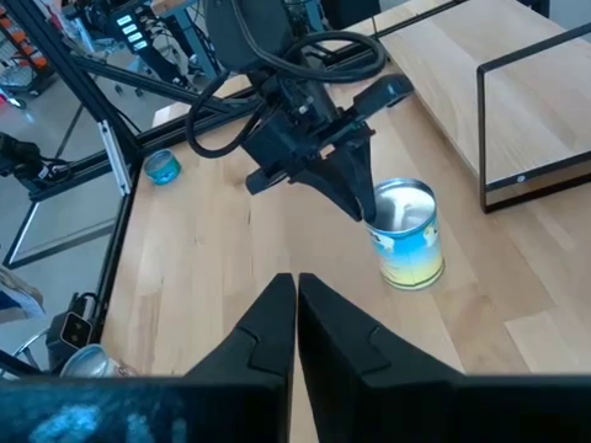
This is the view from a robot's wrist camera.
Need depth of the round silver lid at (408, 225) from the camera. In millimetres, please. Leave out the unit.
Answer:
368
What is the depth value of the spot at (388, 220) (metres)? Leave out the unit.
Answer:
0.378
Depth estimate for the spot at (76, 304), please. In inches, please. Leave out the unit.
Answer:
21.1
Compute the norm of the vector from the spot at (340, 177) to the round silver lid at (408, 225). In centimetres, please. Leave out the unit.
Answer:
7.7
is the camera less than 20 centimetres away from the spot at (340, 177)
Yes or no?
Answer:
no
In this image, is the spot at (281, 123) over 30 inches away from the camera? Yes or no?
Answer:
no
